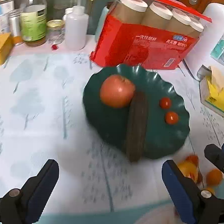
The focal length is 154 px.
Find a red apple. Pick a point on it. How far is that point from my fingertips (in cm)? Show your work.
Where the fingertips would meet: pixel (108, 161), depth ~ 13.1 cm
Red apple: pixel (117, 91), depth ~ 27.8 cm
Forward = object depth - fingertip depth = 27.8 - 13.1 = 14.7 cm
Right of the fingertips ~ 1.7 cm
Down from the fingertips ~ -8.9 cm
Distance = sqrt(forward**2 + right**2 + down**2) = sqrt(14.7**2 + 1.7**2 + (-8.9)**2) = 17.3 cm
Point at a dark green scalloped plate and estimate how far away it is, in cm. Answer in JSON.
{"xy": [174, 127], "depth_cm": 32.5}
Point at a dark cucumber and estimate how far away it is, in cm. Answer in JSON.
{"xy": [137, 127], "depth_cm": 23.8}
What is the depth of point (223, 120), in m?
0.400
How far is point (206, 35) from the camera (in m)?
0.352
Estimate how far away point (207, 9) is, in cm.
32.2
